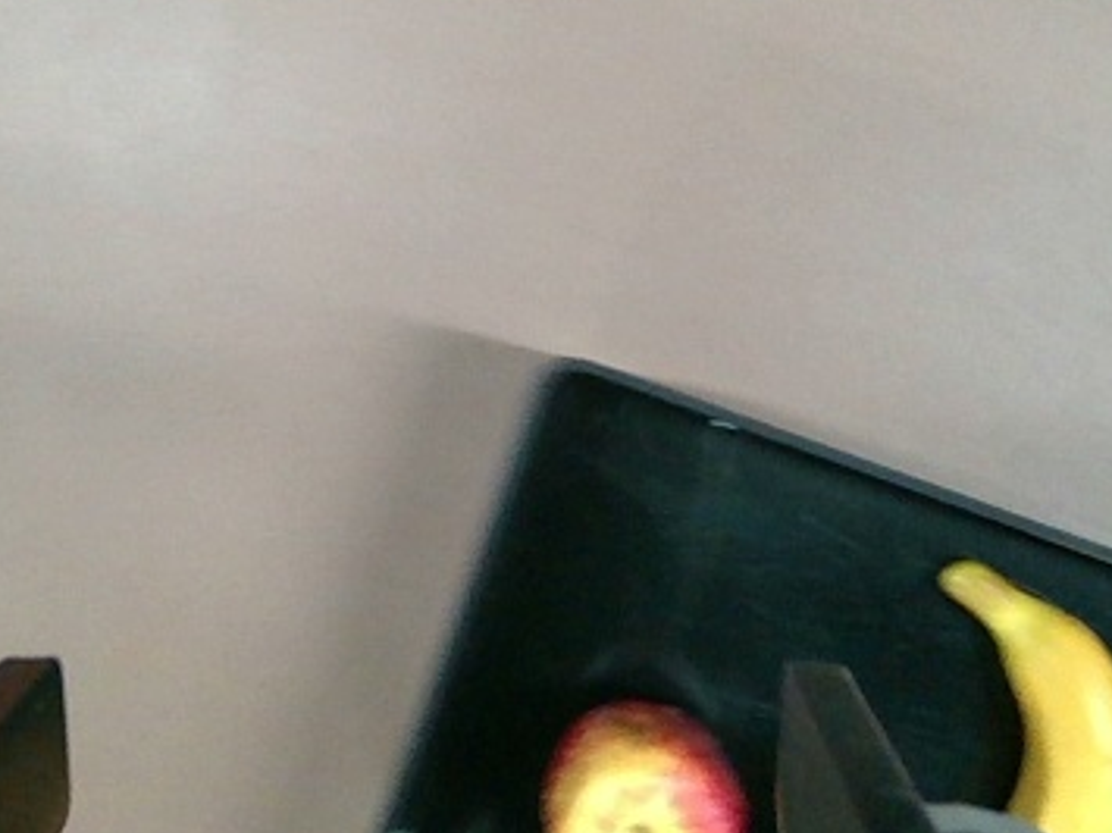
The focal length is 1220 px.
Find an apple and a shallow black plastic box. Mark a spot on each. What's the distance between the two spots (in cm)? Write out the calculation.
Apple: at (646, 800), depth ≈ 43.1 cm
Shallow black plastic box: at (681, 549), depth ≈ 49.6 cm
Difference across the image ≈ 7.8 cm
Depth difference = 49.6 - 43.1 = 6.5 cm
Straight-line distance = √(difference across the image² + depth difference²) = √(7.8² + 6.5²) = 10.2 cm
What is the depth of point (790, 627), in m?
0.493
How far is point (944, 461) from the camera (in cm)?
48.8
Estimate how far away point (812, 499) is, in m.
0.491
